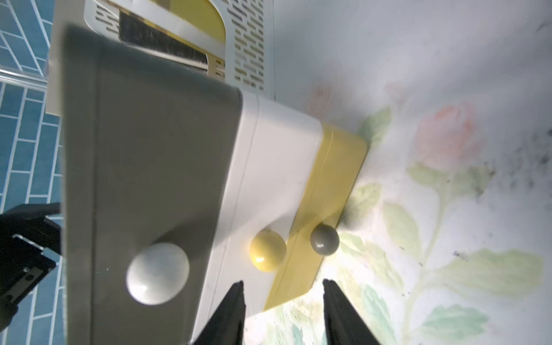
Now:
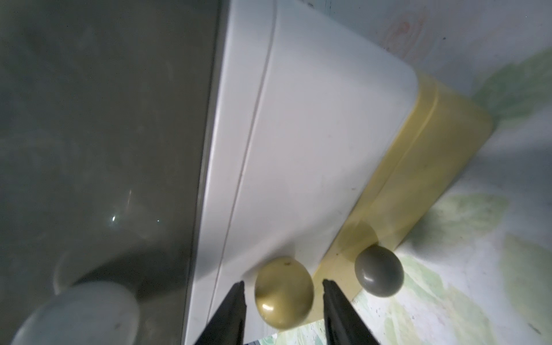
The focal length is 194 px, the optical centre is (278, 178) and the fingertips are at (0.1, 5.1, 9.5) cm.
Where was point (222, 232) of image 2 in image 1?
[232, 210]
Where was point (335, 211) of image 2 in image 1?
[293, 197]
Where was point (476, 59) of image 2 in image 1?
[356, 112]
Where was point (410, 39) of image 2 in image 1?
[324, 99]
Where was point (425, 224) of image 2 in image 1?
[348, 208]
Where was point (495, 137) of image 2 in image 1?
[370, 151]
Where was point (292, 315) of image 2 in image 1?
[276, 261]
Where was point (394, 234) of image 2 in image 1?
[331, 216]
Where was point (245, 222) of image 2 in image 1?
[245, 202]
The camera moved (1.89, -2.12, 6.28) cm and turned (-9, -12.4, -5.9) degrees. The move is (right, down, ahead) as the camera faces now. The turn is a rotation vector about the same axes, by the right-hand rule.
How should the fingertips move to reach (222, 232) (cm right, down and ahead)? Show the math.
Match in image 1: (232, 210)
Lens distortion: small
Without the rotation = (232, 210) rotated by (9, 12.4, 5.9) degrees = (274, 176)
Shift in y = 176 - 232 = -56 px
Pixels from centre = 176 - 178 = -2 px
Depth = (focal length * move down - pixels from centre * move ahead) / shift = (194 * (-2.12) - (-2) * 6.28) / (-56) = (-411.28 - (-12.56)) / (-56) = -398.72 / (-56) = 7.1 cm
Right of the camera ≈ -2.0 cm
Down from the camera ≈ 1.8 cm
From the fingertips = (right, down, depth) - fingertips = (-2.0, 1.8, 7.1) - (0.1, 5.1, 9.5) = (-2.1, -3.3, -2.4) cm
If I closed now, would that point be between the fingertips? no
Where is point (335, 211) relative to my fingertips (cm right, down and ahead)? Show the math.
Match in image 1: (293, 197)
Lens distortion: small
Without the rotation = (293, 197) rotated by (9, 12.4, 5.9) degrees = (336, 170)
Shift in y = 170 - 211 = -41 px
Pixels from centre = 170 - 178 = -8 px
Depth = (focal length * move down - pixels from centre * move ahead) / shift = (194 * (-2.12) - (-8) * 6.28) / (-41) = (-411.28 - (-50.24)) / (-41) = -361.04 / (-41) = 8.8 cm
Right of the camera = (x - centre x) * depth / focal length = (335 - 278) * 8.8 / 194 = 2.6 cm
Down from the camera = (y - centre y) * depth / focal length = (211 - 178) * 8.8 / 194 = 1.5 cm
From the fingertips = (right, down, depth) - fingertips = (2.6, 1.5, 8.8) - (0.1, 5.1, 9.5) = (2.5, -3.6, -0.7) cm
If I closed now, would that point be between the fingertips? no
